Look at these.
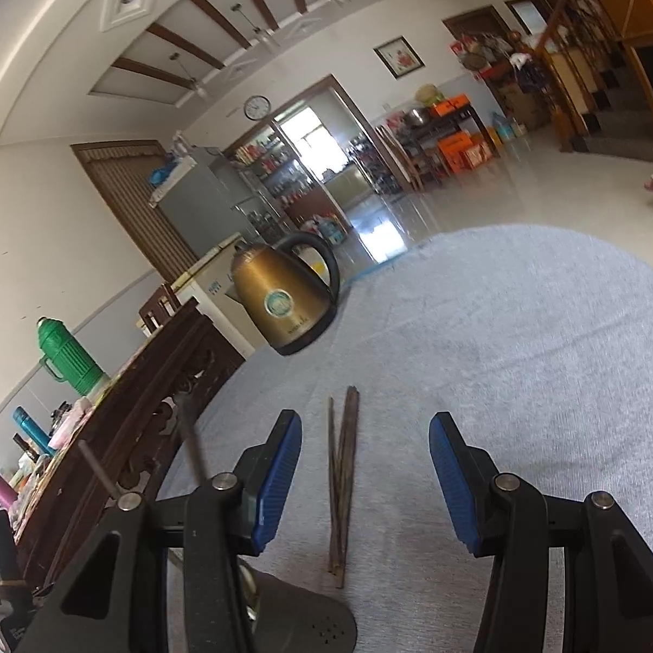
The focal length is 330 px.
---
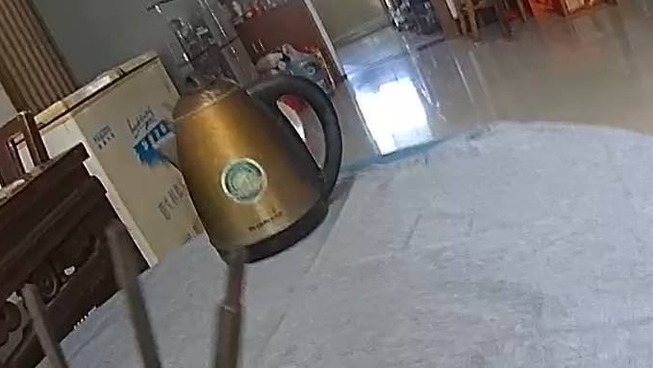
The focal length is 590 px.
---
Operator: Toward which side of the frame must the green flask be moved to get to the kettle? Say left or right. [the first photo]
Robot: right
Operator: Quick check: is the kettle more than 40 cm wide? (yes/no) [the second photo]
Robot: No.
